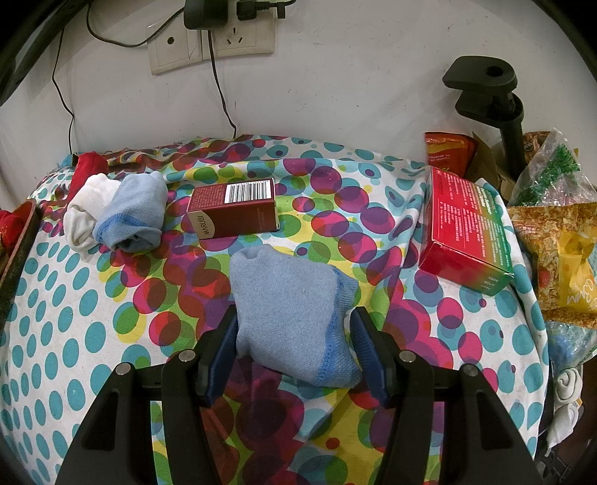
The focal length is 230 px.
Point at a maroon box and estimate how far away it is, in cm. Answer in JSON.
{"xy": [235, 209], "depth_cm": 14.6}
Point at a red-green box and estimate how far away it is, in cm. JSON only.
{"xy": [466, 235], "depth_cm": 12.8}
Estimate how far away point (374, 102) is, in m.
0.208
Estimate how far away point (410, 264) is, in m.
0.149
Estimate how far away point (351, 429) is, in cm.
8.6
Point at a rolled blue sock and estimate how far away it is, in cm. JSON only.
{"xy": [134, 213], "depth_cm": 12.8}
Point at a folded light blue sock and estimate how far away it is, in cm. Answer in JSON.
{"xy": [291, 299], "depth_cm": 9.6}
